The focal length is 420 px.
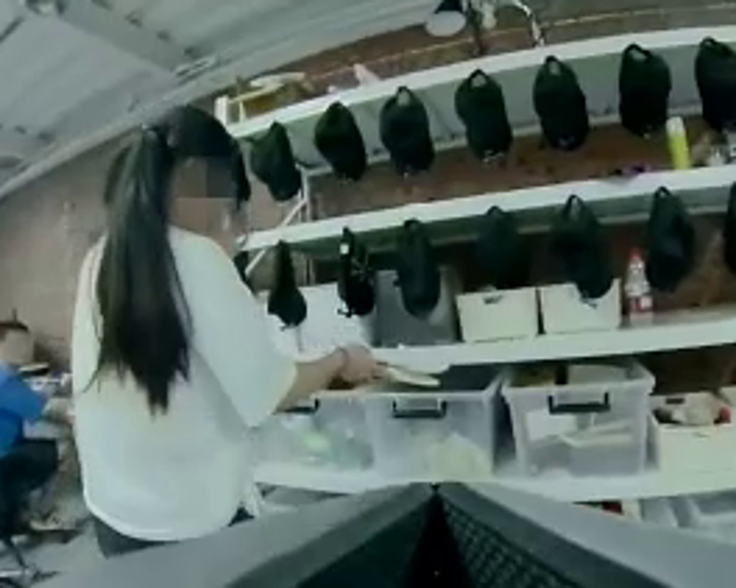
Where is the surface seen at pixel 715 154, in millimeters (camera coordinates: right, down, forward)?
(1100, -438, 1036)

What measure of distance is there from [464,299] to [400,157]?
18.05 inches

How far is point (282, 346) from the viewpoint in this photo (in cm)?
142.1

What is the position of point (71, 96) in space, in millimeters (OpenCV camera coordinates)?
(-2275, -1442, 2687)

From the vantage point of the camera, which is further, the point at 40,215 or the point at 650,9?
the point at 40,215

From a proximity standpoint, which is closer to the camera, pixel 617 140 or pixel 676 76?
pixel 676 76

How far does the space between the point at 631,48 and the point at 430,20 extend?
27.87 inches

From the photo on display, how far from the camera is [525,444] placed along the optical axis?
1.15 meters

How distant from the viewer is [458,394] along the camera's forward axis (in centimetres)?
115.1

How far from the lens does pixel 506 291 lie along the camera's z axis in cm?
116.7

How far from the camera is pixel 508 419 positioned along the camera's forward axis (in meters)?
1.30

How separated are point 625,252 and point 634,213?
0.550 feet

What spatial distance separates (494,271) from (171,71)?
234.3 cm

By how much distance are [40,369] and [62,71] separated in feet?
7.02

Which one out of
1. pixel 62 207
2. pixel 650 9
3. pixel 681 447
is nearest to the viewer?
pixel 681 447

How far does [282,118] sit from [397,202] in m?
0.69

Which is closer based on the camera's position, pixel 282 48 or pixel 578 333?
pixel 578 333

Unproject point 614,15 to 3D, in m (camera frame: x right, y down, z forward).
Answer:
(1.045, -1.208, 1.408)

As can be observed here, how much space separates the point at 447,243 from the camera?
5.527 feet

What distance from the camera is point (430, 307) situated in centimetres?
117.1

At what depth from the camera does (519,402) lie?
3.670 ft

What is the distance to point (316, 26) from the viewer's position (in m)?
1.84

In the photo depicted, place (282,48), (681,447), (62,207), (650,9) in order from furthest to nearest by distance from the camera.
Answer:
1. (62,207)
2. (282,48)
3. (650,9)
4. (681,447)
